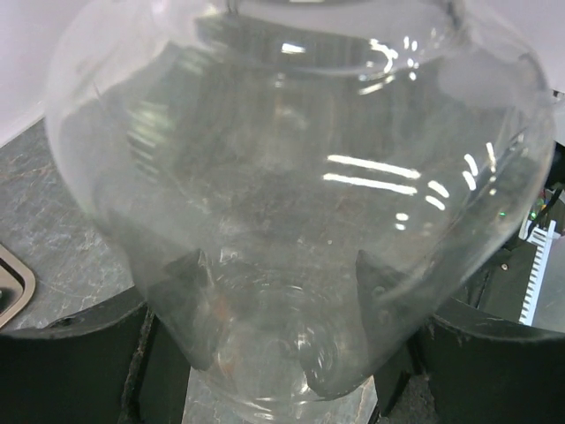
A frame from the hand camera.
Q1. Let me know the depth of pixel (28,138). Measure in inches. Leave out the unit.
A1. 23.4

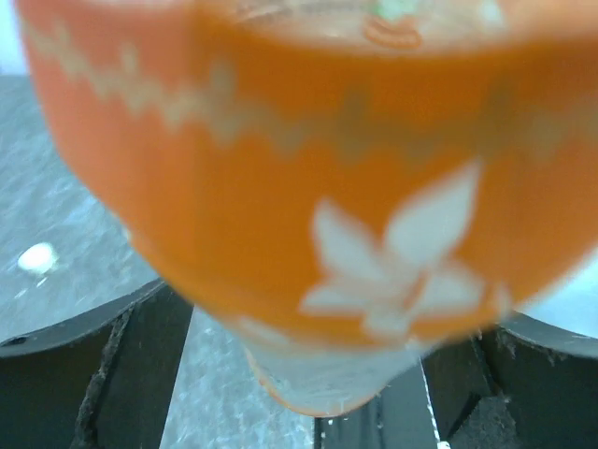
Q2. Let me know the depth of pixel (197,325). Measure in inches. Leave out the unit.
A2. 17.1

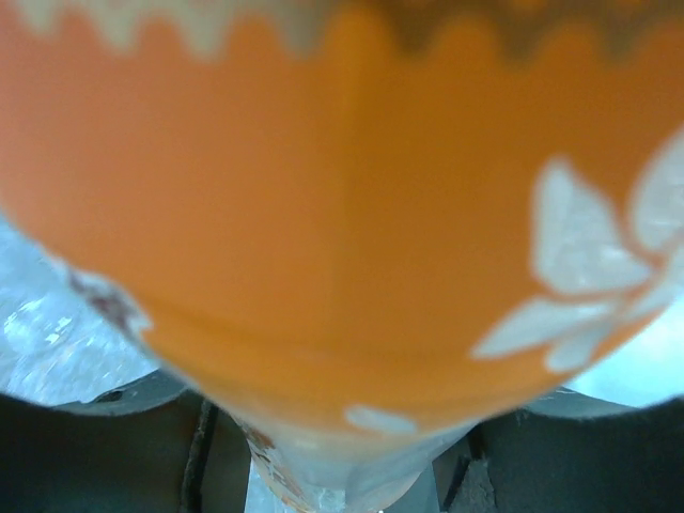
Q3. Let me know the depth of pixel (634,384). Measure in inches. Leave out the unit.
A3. 15.7

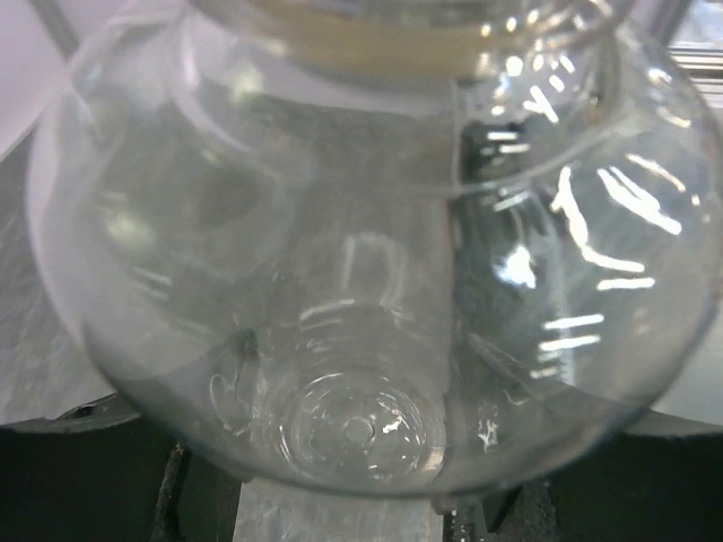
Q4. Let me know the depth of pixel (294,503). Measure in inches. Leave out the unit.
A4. 15.4

